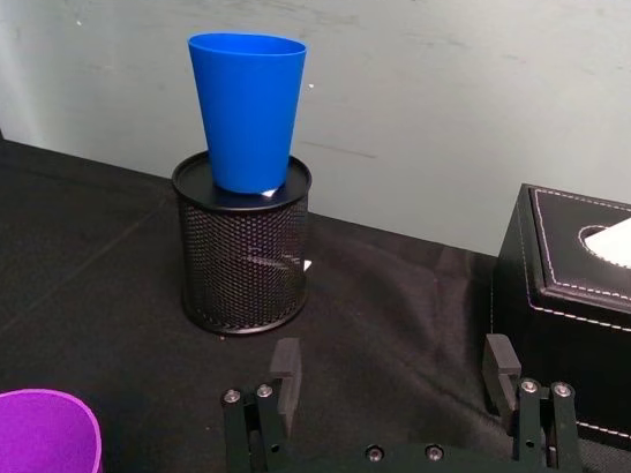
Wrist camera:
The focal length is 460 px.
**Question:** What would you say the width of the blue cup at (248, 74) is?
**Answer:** The blue cup at (248, 74): about 0.050 m.

